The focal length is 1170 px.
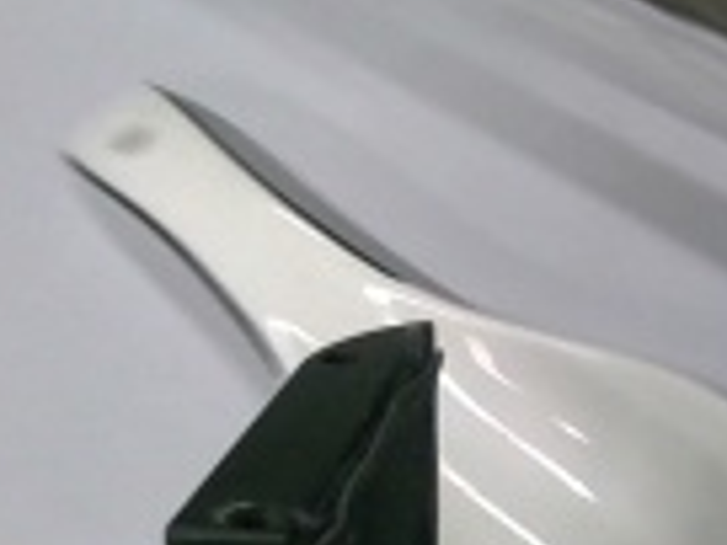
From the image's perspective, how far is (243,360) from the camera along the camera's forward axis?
15.9cm

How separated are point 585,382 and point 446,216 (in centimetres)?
4.5

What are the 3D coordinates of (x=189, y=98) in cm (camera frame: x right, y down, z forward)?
(-2.5, -2.6, 18.9)

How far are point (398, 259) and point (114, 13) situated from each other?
0.076 meters

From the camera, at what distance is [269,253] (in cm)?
15.4

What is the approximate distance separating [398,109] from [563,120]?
25mm

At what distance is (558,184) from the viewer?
0.509 feet

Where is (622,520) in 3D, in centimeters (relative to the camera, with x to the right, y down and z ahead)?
(2.7, 2.6, 11.9)

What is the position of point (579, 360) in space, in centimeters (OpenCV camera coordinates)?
(2.3, 0.9, 12.3)

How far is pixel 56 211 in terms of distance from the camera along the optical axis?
0.187 meters

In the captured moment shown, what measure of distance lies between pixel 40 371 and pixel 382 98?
60mm

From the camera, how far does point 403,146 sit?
0.168m

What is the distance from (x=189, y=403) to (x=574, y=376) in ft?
0.189

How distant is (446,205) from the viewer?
0.160 m

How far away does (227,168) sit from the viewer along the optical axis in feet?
0.539

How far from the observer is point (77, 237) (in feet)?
0.597

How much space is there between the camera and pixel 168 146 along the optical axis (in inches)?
6.74
